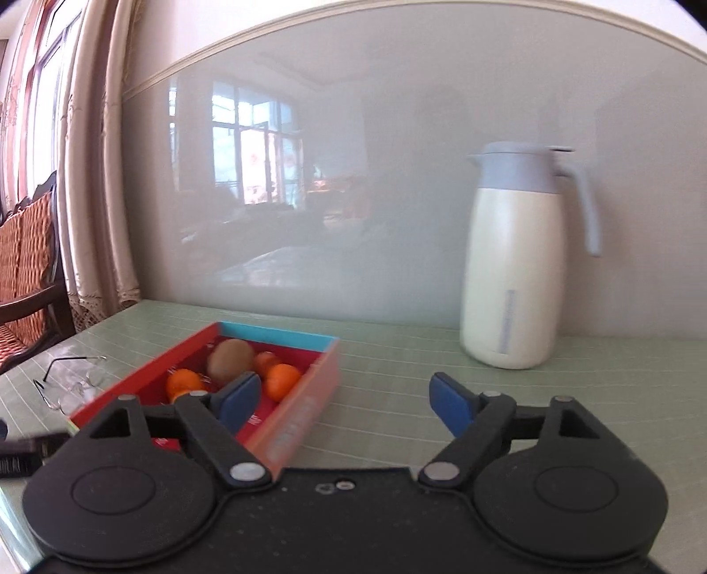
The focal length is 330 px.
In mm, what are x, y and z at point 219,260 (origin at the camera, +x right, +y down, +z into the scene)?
(-254, -81, 619)

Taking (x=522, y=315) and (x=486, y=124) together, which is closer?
(x=522, y=315)

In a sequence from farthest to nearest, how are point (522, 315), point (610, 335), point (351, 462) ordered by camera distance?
point (610, 335)
point (522, 315)
point (351, 462)

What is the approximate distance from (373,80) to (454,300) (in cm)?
36.3

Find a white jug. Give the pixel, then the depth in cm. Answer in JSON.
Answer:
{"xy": [515, 265], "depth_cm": 32.3}

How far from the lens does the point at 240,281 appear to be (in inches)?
24.25

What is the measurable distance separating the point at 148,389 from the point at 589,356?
535mm

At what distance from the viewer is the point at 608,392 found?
27.8 cm

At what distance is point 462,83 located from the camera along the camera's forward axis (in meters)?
0.379

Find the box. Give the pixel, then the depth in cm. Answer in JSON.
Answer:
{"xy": [309, 397], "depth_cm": 27.8}

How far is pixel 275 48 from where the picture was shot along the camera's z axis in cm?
44.4

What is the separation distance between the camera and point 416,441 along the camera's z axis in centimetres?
26.7

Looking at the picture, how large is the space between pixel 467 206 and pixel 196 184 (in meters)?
0.507

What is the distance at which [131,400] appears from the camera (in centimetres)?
8.0

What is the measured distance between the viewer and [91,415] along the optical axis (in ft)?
0.696

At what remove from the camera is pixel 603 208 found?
36.1 cm

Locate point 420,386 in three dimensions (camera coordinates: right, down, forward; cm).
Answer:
(8.0, 9.3, 34.6)

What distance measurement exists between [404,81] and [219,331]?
439 mm

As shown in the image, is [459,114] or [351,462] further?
[459,114]

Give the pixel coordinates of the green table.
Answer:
(442, 366)
